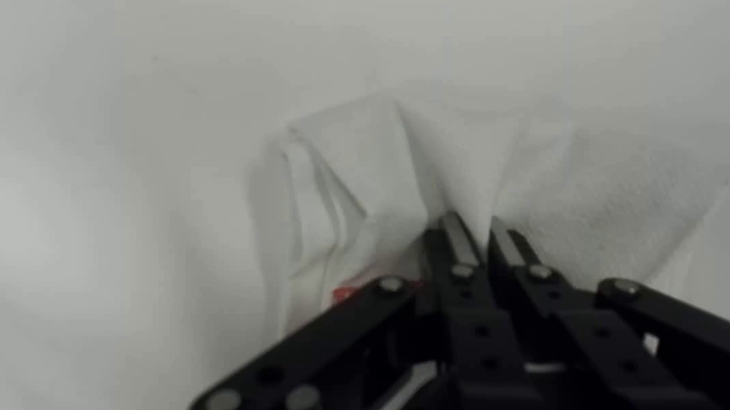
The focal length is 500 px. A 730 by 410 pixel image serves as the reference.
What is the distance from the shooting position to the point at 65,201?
0.173m

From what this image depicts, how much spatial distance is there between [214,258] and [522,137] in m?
0.113

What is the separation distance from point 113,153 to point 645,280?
18.4cm

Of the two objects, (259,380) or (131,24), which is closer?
(259,380)

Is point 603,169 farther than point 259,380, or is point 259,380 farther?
point 603,169

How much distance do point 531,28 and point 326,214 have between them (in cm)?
9.3

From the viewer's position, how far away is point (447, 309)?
0.353 ft

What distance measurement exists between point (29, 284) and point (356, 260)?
115 millimetres

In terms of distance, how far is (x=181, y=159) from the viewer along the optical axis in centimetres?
17.1

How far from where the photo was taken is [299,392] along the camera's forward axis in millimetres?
88

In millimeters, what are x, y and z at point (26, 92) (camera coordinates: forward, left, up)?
(166, 110, 37)

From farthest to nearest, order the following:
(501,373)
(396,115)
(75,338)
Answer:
1. (75,338)
2. (396,115)
3. (501,373)

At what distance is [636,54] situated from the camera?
168mm

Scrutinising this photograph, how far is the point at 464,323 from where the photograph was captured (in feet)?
0.328

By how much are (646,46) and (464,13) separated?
64mm

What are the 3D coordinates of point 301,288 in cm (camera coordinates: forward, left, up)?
(17.3, 2.2, -2.9)

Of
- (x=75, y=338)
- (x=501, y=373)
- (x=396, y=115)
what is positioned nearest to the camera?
(x=501, y=373)

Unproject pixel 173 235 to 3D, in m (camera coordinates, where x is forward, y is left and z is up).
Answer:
(0.176, 0.067, -0.011)

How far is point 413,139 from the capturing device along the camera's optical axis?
0.159 meters

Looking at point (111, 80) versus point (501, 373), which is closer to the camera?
point (501, 373)

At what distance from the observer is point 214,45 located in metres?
0.165

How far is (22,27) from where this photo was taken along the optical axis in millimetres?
162
